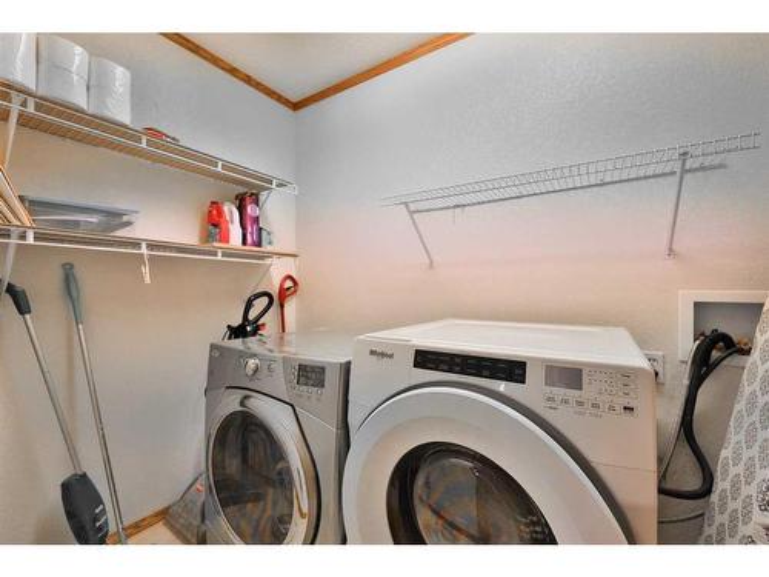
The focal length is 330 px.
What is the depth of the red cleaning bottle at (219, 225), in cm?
167.3
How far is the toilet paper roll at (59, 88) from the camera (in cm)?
106.8
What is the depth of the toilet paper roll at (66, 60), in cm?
107.0
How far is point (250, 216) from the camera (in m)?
1.789
